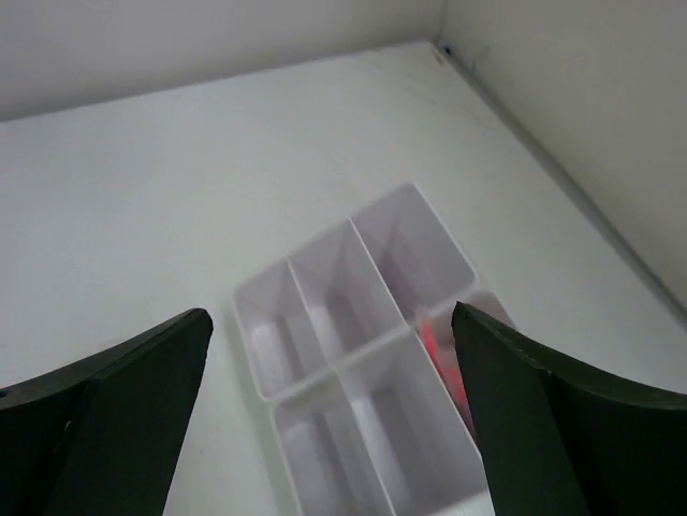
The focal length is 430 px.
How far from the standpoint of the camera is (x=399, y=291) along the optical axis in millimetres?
343

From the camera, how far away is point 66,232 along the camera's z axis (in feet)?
1.433

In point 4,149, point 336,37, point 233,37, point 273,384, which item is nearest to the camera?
point 273,384

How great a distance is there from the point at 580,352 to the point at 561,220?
0.151m

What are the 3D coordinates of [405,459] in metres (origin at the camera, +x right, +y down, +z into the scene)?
(0.045, 0.148, 0.315)

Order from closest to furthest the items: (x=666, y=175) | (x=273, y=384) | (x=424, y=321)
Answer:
(x=424, y=321)
(x=273, y=384)
(x=666, y=175)

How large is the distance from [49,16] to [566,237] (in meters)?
0.631

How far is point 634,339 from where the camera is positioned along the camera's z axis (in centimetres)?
37.7

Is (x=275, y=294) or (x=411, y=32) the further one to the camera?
(x=411, y=32)

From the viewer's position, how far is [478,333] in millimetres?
122

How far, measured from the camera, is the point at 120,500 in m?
0.091

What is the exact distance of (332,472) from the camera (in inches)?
12.31

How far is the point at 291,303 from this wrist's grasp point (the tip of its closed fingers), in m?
0.218

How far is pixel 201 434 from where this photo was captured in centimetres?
32.8

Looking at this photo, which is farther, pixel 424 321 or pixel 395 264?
pixel 395 264

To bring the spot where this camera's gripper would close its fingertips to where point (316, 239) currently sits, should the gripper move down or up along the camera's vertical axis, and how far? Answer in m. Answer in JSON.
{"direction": "up", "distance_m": 0.035}

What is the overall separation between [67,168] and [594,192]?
0.608 meters

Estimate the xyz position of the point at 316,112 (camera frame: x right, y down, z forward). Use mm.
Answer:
(-38, -194, 552)

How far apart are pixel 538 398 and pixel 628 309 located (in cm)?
38.6

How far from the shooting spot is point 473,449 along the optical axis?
22.0cm

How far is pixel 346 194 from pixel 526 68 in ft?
0.938

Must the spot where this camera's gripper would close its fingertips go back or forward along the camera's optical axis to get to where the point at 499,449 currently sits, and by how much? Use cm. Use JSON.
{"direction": "back", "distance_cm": 4.3}

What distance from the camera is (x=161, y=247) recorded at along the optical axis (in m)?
0.427

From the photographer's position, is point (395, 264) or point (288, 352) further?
point (288, 352)

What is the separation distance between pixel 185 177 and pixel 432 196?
280 millimetres

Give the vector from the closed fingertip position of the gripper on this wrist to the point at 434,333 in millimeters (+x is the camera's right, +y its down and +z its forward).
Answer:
(58, 24, 106)

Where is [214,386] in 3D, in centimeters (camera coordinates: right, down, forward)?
(-10.9, 10.3, 34.9)
